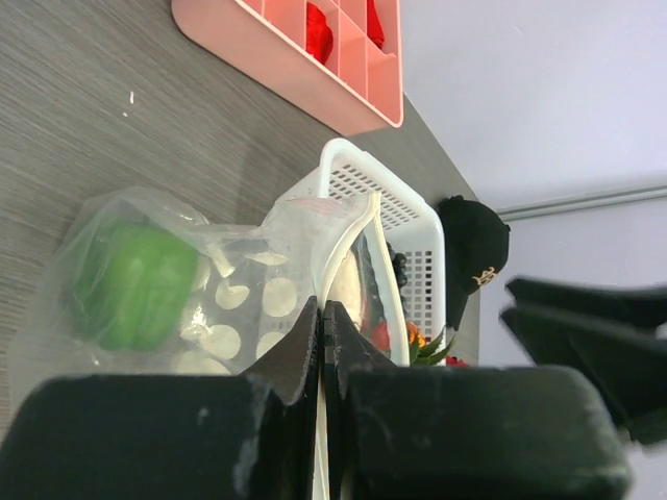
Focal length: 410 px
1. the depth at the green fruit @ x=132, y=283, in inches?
10.7 in
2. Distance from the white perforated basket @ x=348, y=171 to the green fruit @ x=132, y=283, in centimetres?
24.3 cm
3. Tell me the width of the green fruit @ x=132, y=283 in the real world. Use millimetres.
74 mm
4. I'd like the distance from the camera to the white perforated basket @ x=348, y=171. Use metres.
0.432 m
